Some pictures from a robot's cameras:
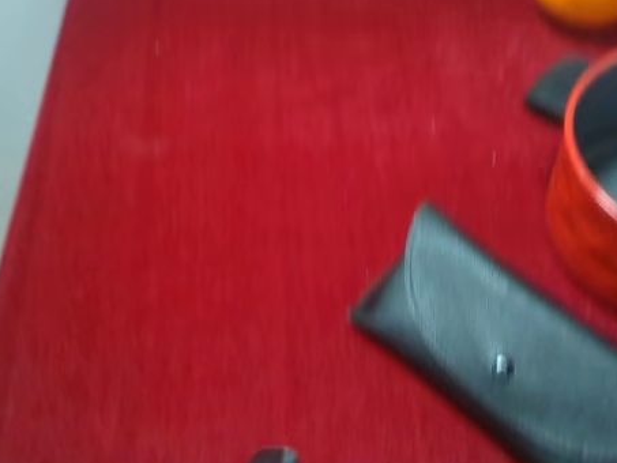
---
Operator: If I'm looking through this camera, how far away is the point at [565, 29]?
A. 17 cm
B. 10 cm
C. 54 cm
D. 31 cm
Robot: C
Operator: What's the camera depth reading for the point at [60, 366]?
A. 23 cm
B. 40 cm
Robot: B
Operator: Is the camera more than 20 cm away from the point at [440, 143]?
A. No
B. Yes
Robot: B
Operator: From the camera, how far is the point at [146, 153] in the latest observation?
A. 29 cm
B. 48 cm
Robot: B
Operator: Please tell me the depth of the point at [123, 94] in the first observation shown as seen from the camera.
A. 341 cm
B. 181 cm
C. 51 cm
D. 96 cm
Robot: C
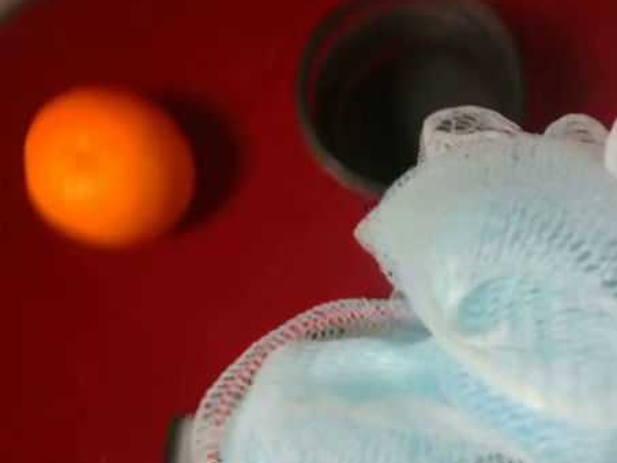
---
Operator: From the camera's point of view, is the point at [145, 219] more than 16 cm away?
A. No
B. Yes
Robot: B
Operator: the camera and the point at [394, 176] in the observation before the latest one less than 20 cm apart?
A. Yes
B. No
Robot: B
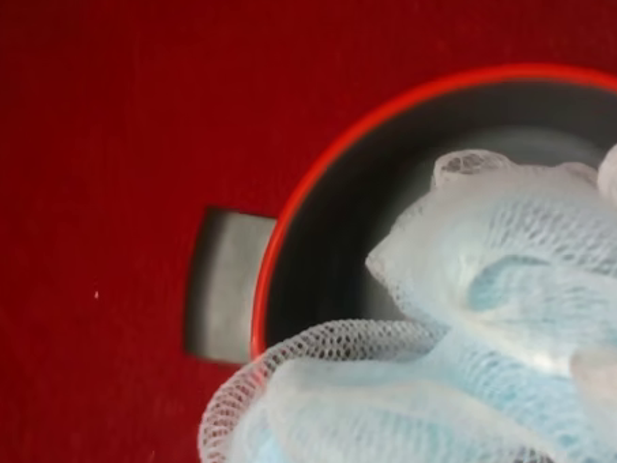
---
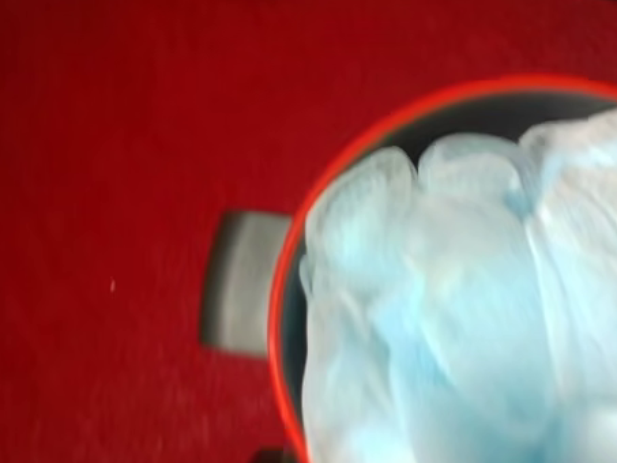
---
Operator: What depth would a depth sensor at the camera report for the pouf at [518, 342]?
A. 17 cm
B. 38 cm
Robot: A
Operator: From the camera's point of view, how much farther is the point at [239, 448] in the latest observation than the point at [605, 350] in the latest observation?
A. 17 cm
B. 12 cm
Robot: B
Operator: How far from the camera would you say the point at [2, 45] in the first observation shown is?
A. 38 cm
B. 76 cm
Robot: B
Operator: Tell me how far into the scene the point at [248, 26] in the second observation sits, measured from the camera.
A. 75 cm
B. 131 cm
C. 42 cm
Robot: C
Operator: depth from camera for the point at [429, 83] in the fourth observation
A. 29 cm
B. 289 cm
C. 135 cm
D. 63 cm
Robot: A
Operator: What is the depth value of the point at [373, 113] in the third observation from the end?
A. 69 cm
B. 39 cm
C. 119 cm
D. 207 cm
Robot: B
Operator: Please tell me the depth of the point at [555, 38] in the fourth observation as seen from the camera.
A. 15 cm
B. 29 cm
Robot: B
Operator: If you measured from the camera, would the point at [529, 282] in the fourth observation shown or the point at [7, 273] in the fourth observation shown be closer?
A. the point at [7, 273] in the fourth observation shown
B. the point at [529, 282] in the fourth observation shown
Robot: B
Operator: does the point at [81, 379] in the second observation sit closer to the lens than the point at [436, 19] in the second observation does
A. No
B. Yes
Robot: A
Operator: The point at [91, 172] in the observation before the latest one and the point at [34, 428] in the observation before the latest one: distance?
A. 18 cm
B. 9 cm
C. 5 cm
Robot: B
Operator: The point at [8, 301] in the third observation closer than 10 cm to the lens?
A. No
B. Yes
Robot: A
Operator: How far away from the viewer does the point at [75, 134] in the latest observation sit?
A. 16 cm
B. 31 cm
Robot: B
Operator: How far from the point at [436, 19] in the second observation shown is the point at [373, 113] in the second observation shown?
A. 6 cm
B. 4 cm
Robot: A
